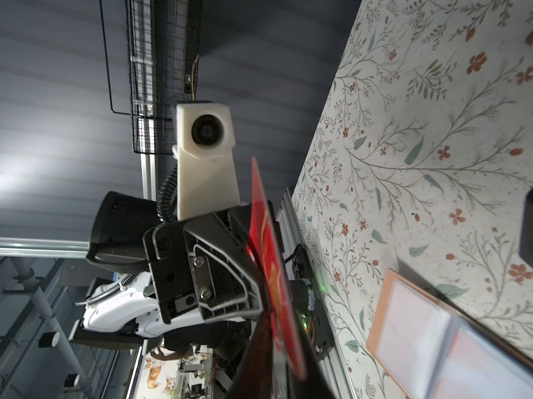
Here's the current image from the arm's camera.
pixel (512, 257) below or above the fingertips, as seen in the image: above
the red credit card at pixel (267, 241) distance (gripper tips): 3.5 centimeters
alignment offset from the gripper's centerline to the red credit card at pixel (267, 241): left 0.3 centimeters, then up 3.5 centimeters
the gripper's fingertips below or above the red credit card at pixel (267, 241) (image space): below
